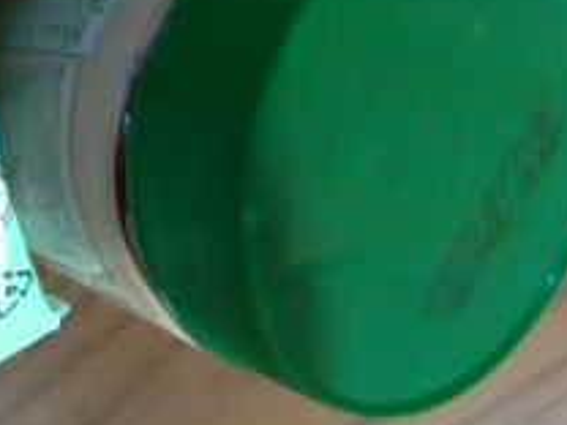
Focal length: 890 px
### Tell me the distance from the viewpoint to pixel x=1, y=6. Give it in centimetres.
approximately 13.9 centimetres

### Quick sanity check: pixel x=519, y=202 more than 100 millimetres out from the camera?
yes

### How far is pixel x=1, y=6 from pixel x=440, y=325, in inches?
approximately 3.2 inches

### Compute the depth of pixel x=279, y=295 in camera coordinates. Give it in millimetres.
approximately 102 millimetres

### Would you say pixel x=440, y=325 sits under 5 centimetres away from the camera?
no

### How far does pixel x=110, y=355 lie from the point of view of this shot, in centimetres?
approximately 19.1 centimetres

